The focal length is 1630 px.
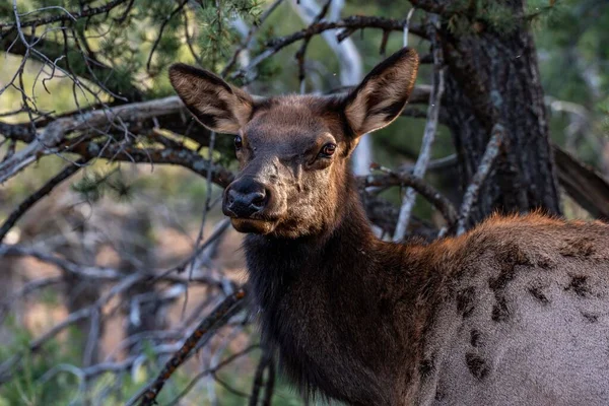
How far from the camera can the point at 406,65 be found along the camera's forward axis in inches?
412

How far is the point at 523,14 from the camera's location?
12164 millimetres

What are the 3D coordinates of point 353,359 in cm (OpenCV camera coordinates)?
(30, 95, 985)

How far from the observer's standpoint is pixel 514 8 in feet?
43.7

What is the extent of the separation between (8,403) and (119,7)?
17.8ft

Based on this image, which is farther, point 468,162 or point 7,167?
point 468,162

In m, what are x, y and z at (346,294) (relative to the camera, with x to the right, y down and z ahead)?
(0.26, 0.57, 10.07)

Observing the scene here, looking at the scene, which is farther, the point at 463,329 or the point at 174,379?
the point at 174,379

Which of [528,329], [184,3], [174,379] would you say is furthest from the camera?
[174,379]

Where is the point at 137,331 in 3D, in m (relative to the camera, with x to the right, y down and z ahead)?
(-2.87, 2.21, 27.98)

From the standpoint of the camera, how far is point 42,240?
3039 cm

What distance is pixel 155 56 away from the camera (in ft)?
53.4

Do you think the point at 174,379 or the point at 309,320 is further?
the point at 174,379

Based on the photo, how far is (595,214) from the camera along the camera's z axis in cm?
1480

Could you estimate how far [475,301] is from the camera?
9.38 metres

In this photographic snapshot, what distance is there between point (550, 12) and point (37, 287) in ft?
38.0

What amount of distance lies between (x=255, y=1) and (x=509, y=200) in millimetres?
4664

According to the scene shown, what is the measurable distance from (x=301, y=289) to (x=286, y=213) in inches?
30.2

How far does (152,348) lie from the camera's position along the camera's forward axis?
18.2m

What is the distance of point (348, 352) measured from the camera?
32.4ft

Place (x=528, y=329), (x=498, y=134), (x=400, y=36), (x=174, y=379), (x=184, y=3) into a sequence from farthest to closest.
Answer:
(x=400, y=36) → (x=174, y=379) → (x=498, y=134) → (x=184, y=3) → (x=528, y=329)

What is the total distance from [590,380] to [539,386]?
0.28m

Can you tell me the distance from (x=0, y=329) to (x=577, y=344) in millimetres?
30922
